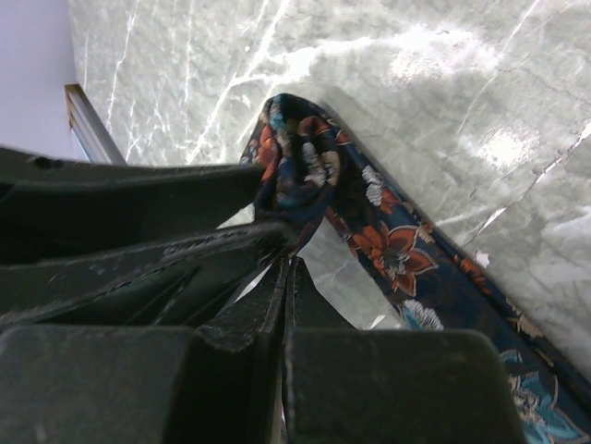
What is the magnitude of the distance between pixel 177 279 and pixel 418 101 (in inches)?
4.30

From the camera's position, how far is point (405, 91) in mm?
141

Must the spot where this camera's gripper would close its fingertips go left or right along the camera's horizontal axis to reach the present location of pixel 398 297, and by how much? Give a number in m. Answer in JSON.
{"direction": "right", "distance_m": 0.047}

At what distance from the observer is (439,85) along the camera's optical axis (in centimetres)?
13.1

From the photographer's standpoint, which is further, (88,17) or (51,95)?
(51,95)

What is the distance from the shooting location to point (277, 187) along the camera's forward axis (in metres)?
0.140

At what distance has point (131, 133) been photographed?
39.6 cm

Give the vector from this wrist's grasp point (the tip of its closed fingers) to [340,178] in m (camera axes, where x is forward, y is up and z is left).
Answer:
(0.017, 0.038, -0.023)

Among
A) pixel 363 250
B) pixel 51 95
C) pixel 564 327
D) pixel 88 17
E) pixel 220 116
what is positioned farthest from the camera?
pixel 51 95

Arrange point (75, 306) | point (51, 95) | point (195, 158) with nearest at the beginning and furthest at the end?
point (75, 306) → point (195, 158) → point (51, 95)

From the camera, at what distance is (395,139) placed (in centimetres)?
15.1

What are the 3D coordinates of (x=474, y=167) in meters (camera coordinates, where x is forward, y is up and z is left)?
(0.130, 0.019, -0.062)

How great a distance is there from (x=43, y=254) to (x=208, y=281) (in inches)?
2.50

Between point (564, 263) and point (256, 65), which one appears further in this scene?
point (256, 65)

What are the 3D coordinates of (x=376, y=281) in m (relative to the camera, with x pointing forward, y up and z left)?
(0.171, -0.029, -0.035)

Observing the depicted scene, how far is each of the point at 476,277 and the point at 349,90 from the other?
0.094m

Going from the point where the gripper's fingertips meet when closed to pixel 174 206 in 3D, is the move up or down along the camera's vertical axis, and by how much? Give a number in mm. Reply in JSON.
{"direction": "up", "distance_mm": 24}

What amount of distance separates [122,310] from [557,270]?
0.142m

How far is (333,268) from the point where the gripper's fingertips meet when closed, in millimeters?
61

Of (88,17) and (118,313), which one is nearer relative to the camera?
(118,313)

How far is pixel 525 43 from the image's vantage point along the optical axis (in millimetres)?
108

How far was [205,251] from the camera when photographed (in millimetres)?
118

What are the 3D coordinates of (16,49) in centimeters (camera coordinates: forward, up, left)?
(46.5, 22.0, 37.0)

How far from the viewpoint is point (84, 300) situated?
100 millimetres

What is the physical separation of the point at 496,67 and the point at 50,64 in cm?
59.3

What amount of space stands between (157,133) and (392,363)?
354 millimetres

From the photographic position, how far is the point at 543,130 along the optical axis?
0.111 metres
